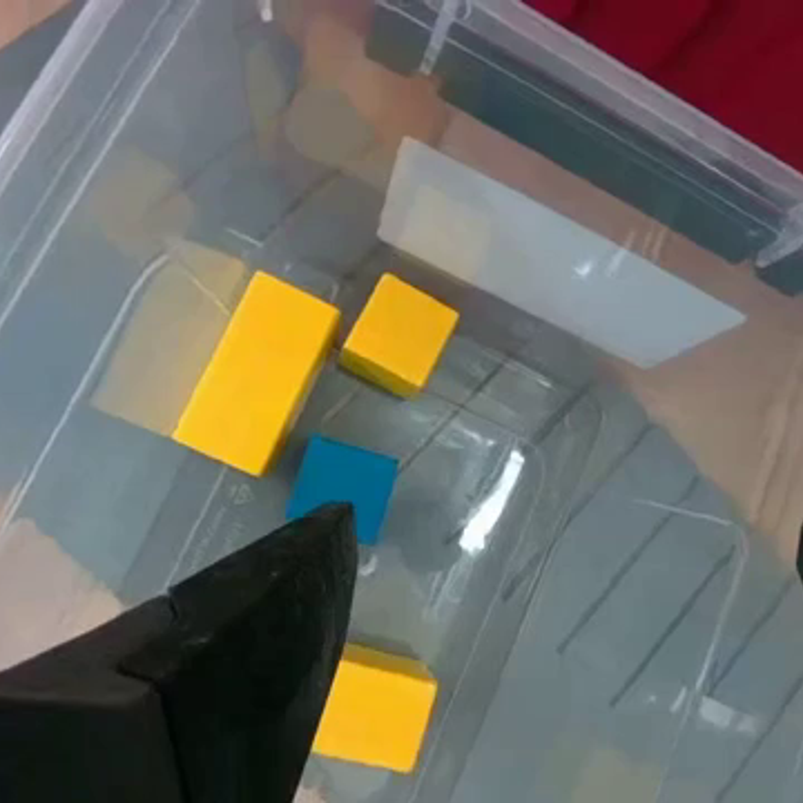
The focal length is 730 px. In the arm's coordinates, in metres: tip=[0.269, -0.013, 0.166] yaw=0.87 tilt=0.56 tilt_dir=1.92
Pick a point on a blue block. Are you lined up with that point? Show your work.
Blue block: pixel (349, 476)
Going straight down, the gripper lands at: (398, 514)
Offset right in the image ≈ -0.021 m
Offset up in the image ≈ 0.014 m
Image right, in the arm's axes = (cos(yaw), sin(yaw)) = (cos(0.87), sin(0.87)) = (0.645, 0.764)
Image up, in the arm's axes = (-sin(yaw), cos(yaw)) = (-0.764, 0.645)
Move = offset right · image right + offset up · image up = -0.021 · (0.645, 0.764) + 0.014 · (-0.764, 0.645) = (-0.024, -0.007) m
New position = tip + move = (0.269, -0.013) + (-0.024, -0.007) = (0.245, -0.020) m
Length of the move = √((-0.024)² + (-0.007)²) = 0.025 m
Lined up (within 0.02 m)? 0.025 ≥ 0.02, so no
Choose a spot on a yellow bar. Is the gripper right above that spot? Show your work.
Yellow bar: pixel (244, 404)
Going straight down, the gripper lands at: (398, 514)
Offset right in the image ≈ -0.055 m
Offset up in the image ≈ 0.036 m
Image right, in the arm's axes = (cos(yaw), sin(yaw)) = (cos(0.87), sin(0.87)) = (0.645, 0.764)
Image up, in the arm's axes = (-sin(yaw), cos(yaw)) = (-0.764, 0.645)
Move = offset right · image right + offset up · image up = -0.055 · (0.645, 0.764) + 0.036 · (-0.764, 0.645) = (-0.063, -0.019) m
New position = tip + move = (0.269, -0.013) + (-0.063, -0.019) = (0.206, -0.032) m
Length of the move = √((-0.063)² + (-0.019)²) = 0.066 m
Lined up (within 0.02 m)? 0.066 ≥ 0.02, so no
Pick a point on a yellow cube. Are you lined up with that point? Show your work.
Yellow cube: pixel (402, 326)
Going straight down, the gripper lands at: (398, 514)
Offset right in the image ≈ -0.005 m
Offset up in the image ≈ 0.065 m
Image right, in the arm's axes = (cos(yaw), sin(yaw)) = (cos(0.87), sin(0.87)) = (0.645, 0.764)
Image up, in the arm's axes = (-sin(yaw), cos(yaw)) = (-0.764, 0.645)
Move = offset right · image right + offset up · image up = -0.005 · (0.645, 0.764) + 0.065 · (-0.764, 0.645) = (-0.053, 0.038) m
New position = tip + move = (0.269, -0.013) + (-0.053, 0.038) = (0.216, 0.025) m
Length of the move = √((-0.053)² + 0.038²) = 0.065 m
Lined up (within 0.02 m)? 0.065 ≥ 0.02, so no
